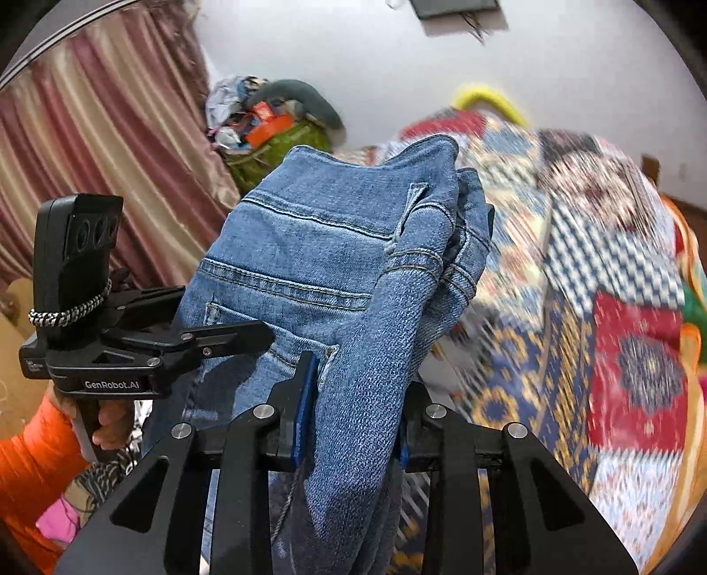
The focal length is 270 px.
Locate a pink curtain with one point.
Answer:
[89,132]

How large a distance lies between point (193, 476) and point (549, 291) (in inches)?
13.23

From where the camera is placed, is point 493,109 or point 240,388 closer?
point 240,388

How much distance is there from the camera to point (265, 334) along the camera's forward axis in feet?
0.455

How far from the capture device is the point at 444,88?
3.381 feet

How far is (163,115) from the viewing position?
3.941 ft

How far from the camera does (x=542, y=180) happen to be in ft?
1.122

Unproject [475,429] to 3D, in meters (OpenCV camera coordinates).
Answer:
(0.040, 0.041, 0.069)

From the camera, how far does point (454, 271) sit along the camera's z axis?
0.113 meters

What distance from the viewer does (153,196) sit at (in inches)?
49.51

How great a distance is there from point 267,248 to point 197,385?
0.093 meters

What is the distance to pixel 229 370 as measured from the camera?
0.143 m

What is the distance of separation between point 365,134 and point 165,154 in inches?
49.68

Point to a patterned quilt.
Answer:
[596,274]

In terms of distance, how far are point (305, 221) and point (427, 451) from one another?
0.405 feet

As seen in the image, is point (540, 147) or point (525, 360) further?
point (540, 147)

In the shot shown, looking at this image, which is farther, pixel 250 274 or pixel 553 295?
pixel 553 295

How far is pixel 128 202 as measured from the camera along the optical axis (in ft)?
3.729

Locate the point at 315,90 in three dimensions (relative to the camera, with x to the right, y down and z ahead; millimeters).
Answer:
(-175, -1191, 1280)
